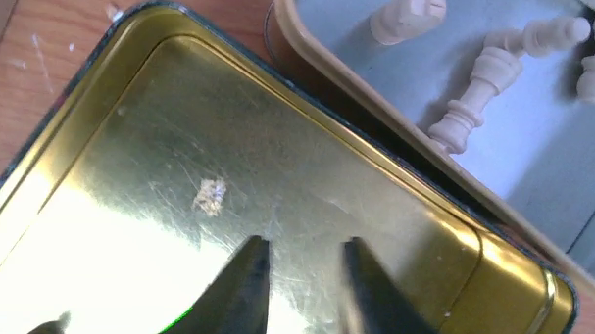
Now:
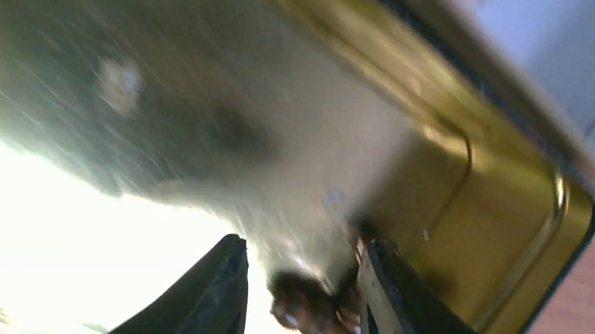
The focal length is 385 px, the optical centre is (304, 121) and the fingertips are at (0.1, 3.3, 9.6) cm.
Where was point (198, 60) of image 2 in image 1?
[266, 175]
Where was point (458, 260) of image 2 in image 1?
out of view
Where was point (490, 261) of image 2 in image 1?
out of view
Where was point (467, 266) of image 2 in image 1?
out of view
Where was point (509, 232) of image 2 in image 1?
[514, 314]
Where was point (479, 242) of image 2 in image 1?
[491, 322]
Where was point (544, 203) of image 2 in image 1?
[540, 290]
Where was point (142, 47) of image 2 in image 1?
[230, 170]
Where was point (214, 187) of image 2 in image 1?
[273, 268]
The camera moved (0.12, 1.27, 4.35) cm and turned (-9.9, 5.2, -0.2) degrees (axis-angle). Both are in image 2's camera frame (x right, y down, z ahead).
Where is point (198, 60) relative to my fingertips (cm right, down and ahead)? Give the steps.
Match in image 1: (266, 175)
Lens distortion: small
Without the rotation = (266, 175) rotated by (9.9, -5.2, 0.2) degrees = (231, 108)
Shift in y = 108 - 60 = 48 px
Pixels from centre = 108 - 121 = -13 px
Depth = (focal length · move down - pixels from centre · move ahead) / shift = (385 · 1.27 - (-13) · 4.35) / 48 = (488.95 - (-56.55)) / 48 = 545.5 / 48 = 11.4 cm
Right of the camera = (x - centre x) · depth / focal length = (198 - 304) · 11.4 / 385 = -3.1 cm
Down from the camera = (y - centre y) · depth / focal length = (60 - 121) · 11.4 / 385 = -1.8 cm
From the fingertips = (right, down, depth) - fingertips = (-3.1, -1.8, 11.4) - (0.1, 3.3, 9.6) = (-3.2, -5.1, 1.8) cm
Between the fingers? no
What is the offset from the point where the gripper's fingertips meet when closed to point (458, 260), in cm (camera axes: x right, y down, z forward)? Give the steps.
Match in image 1: out of view, so can't triangulate
Depth ≈ 13.2 cm
Right of the camera = (x - centre x) · depth / focal length = (458 - 304) · 13.2 / 385 = 5.3 cm
Down from the camera = (y - centre y) · depth / focal length = (260 - 121) · 13.2 / 385 = 4.8 cm
From the fingertips = (right, down, depth) - fingertips = (5.3, 4.8, 13.2) - (0.1, 3.3, 9.6) = (5.2, 1.5, 3.6) cm
Between the fingers? no
